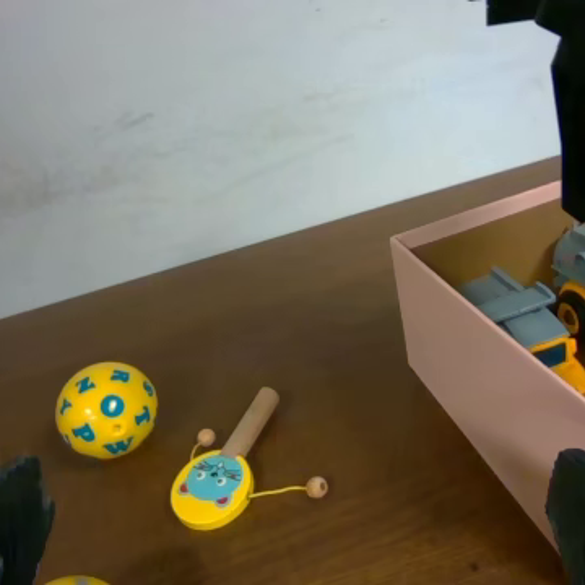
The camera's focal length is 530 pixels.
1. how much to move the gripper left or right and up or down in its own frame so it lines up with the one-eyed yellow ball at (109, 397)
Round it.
left by 0.12 m, down by 0.13 m
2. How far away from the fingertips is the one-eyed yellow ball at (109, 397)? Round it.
0.27 m
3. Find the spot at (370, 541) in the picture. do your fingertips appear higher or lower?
higher
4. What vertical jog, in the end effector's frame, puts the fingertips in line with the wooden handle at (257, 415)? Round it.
down by 0.15 m
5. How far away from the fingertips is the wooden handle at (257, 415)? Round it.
0.26 m
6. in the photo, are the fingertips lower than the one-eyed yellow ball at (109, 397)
yes
